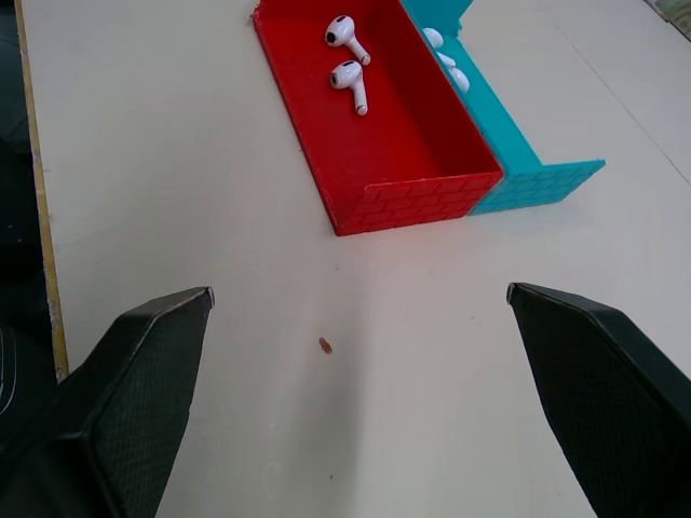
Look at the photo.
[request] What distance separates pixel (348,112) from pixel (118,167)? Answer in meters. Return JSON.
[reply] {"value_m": 0.140}
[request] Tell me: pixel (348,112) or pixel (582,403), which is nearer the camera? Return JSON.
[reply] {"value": "pixel (582,403)"}
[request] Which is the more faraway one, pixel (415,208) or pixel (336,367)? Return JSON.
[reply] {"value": "pixel (415,208)"}
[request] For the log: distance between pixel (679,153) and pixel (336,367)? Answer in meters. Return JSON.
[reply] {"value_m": 0.424}
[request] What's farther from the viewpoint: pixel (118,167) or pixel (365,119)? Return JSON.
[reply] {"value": "pixel (365,119)"}
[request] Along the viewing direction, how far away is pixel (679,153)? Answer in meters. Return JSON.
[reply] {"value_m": 0.401}
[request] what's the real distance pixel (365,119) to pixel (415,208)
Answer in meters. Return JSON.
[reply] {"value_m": 0.087}
